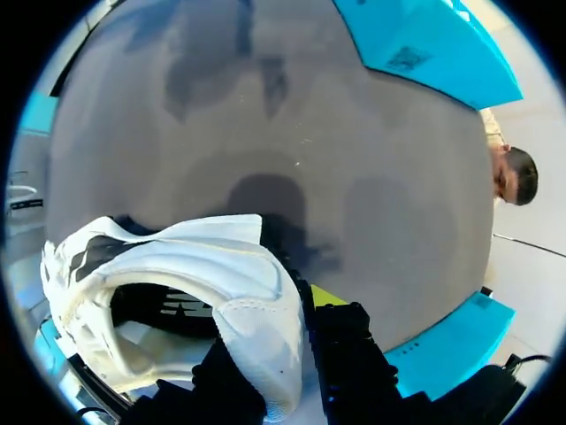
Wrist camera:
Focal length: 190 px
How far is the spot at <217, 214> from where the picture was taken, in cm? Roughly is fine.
16

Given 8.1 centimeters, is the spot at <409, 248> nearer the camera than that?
No

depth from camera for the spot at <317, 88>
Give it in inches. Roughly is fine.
6

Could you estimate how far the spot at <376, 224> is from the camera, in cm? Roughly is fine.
18

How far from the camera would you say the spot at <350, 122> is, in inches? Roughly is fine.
6

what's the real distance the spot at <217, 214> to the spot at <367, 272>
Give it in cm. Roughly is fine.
16

